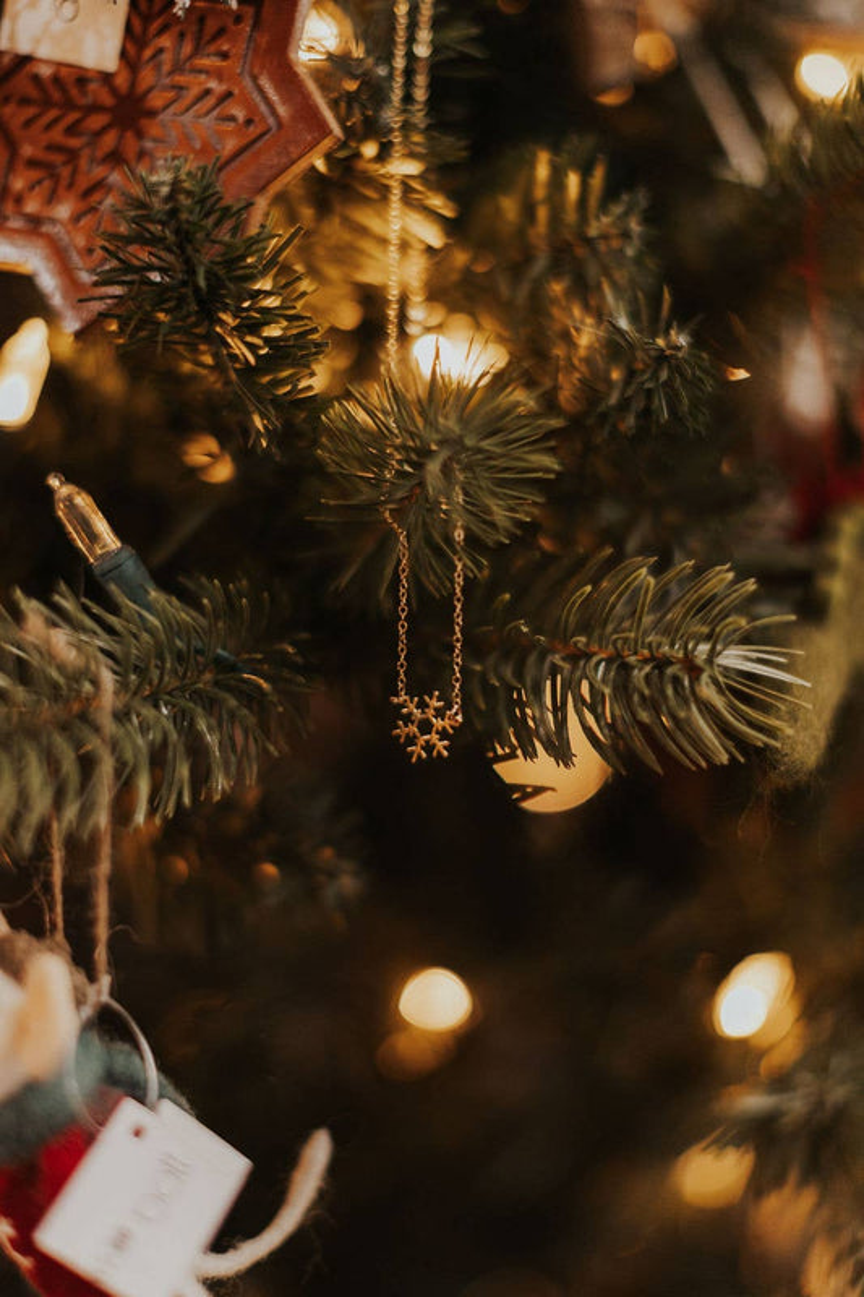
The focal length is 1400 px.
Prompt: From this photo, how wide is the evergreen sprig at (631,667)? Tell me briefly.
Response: 3.4cm or so.

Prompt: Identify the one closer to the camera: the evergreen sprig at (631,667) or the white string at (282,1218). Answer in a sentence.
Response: The evergreen sprig sits closer.

